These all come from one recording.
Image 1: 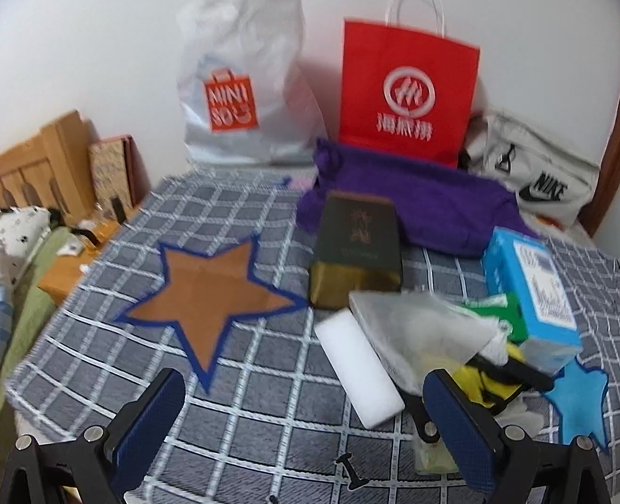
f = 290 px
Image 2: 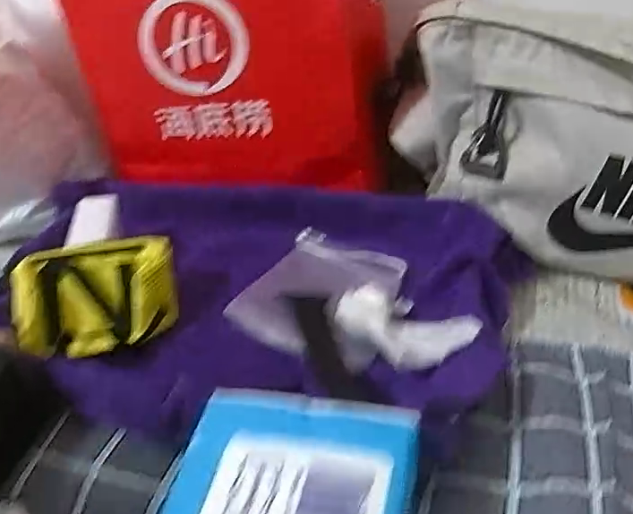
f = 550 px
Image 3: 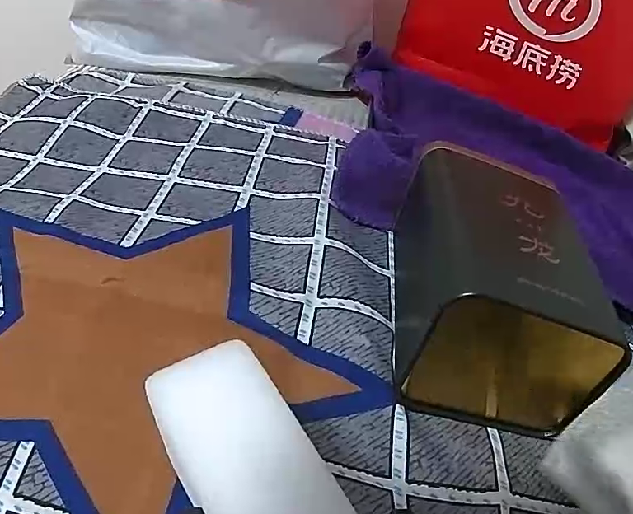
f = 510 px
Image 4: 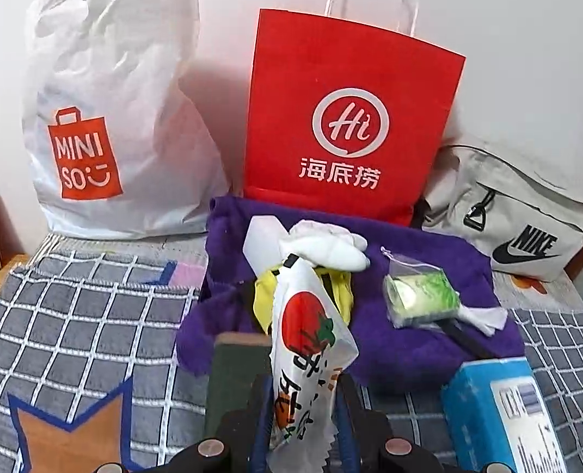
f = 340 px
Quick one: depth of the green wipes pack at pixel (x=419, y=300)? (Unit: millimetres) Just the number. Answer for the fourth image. 314
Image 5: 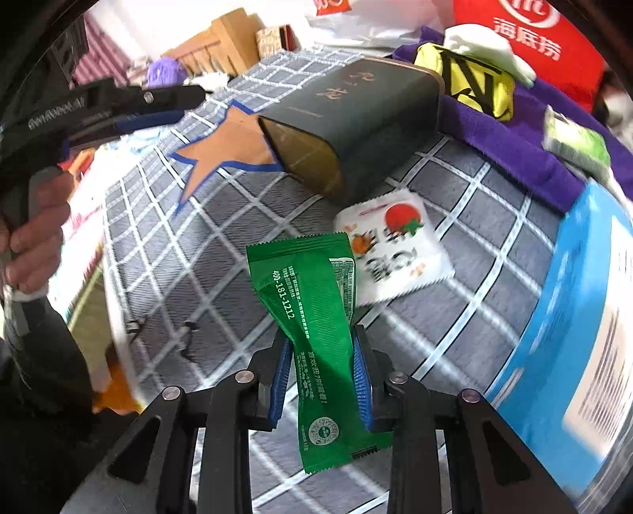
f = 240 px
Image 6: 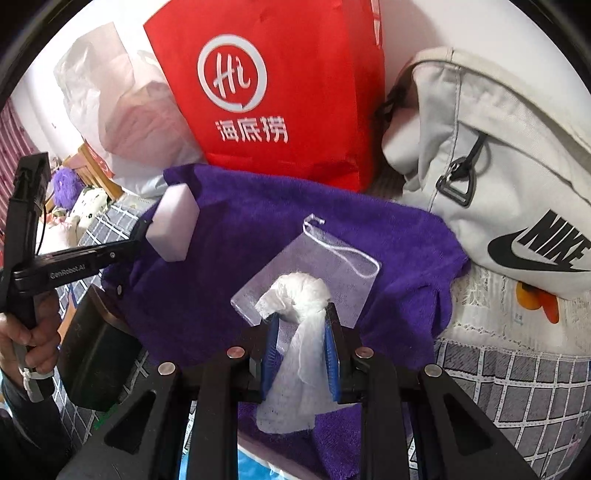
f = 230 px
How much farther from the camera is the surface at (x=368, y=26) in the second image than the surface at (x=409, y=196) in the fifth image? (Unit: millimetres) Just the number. 250
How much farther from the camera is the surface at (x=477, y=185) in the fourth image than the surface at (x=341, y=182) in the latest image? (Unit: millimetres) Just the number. 197
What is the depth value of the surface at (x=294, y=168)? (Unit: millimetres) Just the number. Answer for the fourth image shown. 397
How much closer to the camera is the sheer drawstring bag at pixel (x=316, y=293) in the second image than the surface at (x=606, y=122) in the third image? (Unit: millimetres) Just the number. 87
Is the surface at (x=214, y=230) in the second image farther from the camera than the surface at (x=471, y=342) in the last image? yep
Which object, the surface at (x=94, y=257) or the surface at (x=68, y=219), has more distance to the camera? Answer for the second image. surface at (x=68, y=219)
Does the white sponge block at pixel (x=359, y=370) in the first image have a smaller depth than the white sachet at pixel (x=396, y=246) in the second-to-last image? nope
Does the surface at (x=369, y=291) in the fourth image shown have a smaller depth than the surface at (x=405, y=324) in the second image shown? nope
